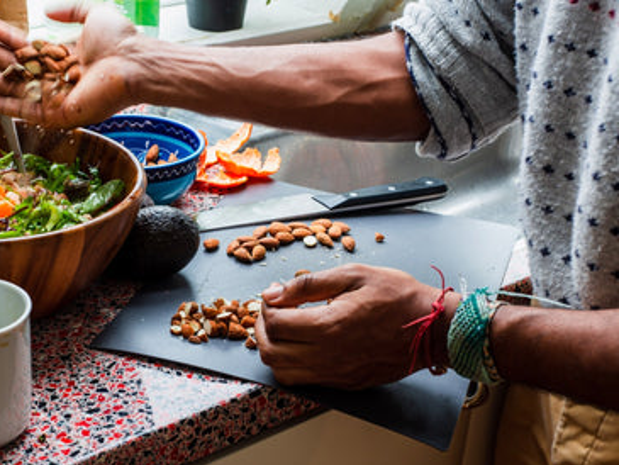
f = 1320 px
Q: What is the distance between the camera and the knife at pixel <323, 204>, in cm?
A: Around 124.0cm.
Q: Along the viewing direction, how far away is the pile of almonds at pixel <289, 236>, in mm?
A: The depth is 1178mm.
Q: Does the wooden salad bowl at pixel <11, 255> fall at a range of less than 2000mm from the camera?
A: Yep.
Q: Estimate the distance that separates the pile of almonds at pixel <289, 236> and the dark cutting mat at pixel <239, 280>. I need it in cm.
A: approx 8.6cm
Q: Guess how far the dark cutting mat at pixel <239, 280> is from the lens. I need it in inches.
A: It's 43.9in away.
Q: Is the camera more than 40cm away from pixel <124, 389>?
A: Yep.
